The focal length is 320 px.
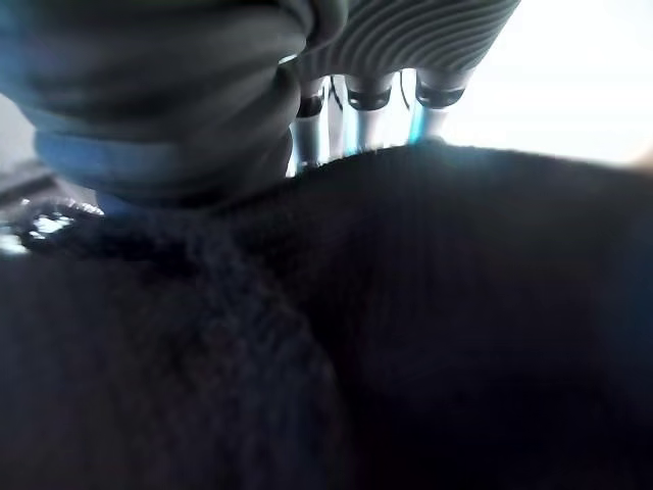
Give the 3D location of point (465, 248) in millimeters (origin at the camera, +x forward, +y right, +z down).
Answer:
(66, 31, -3)

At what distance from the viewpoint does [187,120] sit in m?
0.081

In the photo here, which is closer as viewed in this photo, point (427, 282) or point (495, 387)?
point (495, 387)

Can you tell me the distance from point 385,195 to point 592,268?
4.2 centimetres

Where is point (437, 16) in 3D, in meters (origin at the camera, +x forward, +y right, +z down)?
(0.084, 0.033, -0.064)

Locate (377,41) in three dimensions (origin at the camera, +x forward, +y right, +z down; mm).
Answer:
(93, 19, -63)

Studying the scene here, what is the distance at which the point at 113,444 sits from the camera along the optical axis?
0.142 feet

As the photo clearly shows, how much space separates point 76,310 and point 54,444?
1.8 cm

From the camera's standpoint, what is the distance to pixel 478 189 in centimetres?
7.0

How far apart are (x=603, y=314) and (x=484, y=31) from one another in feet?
0.261

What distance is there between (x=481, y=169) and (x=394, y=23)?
49 millimetres

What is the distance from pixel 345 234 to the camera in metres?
0.064

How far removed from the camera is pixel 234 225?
65mm

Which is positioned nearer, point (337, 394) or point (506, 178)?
point (337, 394)

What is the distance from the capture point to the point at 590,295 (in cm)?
5.9

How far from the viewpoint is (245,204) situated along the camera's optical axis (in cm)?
8.0

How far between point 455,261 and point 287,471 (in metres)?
0.050

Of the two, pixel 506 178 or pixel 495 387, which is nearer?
pixel 495 387

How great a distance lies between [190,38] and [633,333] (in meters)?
0.082

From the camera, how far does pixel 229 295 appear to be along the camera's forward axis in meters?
0.056

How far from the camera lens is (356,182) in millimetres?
70
